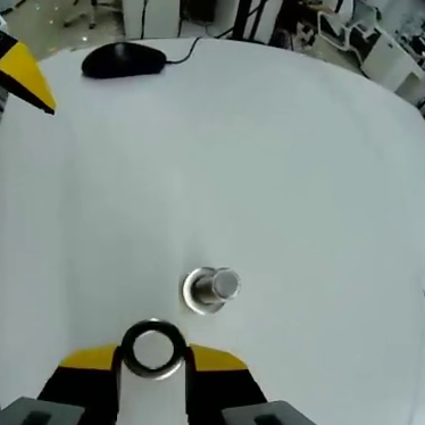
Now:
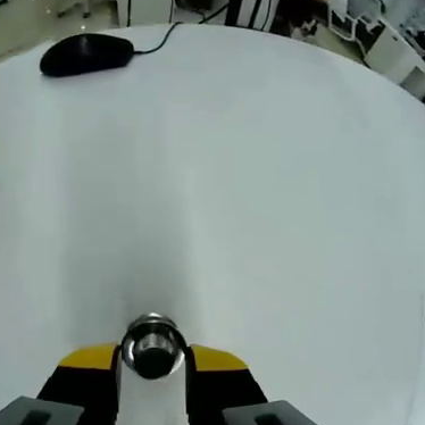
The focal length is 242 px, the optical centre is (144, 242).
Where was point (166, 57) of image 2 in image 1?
[192, 67]
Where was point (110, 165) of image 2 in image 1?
[158, 158]
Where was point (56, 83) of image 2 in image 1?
[96, 85]
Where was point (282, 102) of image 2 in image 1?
[293, 109]
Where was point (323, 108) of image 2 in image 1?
[326, 113]
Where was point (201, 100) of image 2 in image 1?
[228, 106]
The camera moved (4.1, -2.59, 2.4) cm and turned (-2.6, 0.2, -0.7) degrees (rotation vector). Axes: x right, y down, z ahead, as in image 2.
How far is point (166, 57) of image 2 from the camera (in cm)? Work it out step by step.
Match in image 1: (192, 67)
Lens distortion: too large to triangulate
Depth ~ 22.0 cm
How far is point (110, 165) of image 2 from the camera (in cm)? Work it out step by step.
Match in image 1: (158, 158)
Lens distortion: too large to triangulate
Depth ~ 19.0 cm
